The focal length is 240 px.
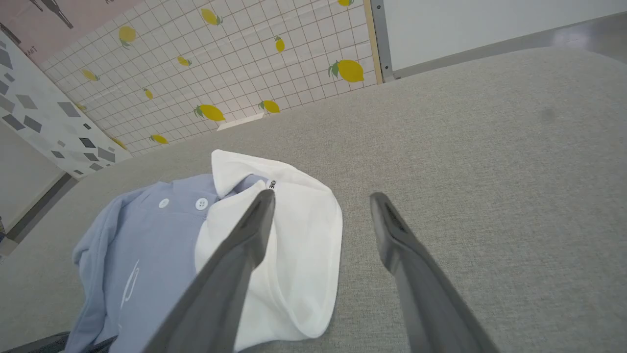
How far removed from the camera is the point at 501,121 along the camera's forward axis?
0.833 ft

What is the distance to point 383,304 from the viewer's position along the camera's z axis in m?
0.170

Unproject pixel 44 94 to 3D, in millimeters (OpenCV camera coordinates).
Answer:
(-1168, -347, 985)

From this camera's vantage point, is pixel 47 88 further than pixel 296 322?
Yes

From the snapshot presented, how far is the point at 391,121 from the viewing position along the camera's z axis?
31.0cm

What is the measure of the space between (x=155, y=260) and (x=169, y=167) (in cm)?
24.3

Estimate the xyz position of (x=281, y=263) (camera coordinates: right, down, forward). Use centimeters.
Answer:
(-2.4, 6.6, 17.8)

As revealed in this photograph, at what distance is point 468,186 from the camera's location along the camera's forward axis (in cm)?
21.1

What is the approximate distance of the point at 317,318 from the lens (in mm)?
167

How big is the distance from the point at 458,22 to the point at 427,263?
44.30 inches

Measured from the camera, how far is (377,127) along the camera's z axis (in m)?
0.308

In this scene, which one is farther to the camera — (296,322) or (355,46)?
(355,46)

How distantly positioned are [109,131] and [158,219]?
1.213 meters

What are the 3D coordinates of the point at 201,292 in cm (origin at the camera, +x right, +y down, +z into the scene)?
(-3.0, 3.1, 6.3)

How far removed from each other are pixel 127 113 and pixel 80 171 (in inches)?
25.55

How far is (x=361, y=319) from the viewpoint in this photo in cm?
16.9

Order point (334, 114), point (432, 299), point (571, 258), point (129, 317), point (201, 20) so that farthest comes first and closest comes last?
point (201, 20) → point (334, 114) → point (129, 317) → point (571, 258) → point (432, 299)

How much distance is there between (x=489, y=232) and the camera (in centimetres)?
18.0

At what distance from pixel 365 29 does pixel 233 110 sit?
582mm

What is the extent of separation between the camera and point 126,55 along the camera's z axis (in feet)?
2.836

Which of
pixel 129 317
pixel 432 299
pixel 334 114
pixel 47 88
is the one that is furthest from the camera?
pixel 47 88

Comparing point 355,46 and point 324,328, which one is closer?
point 324,328

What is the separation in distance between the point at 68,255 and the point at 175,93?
2.601 feet
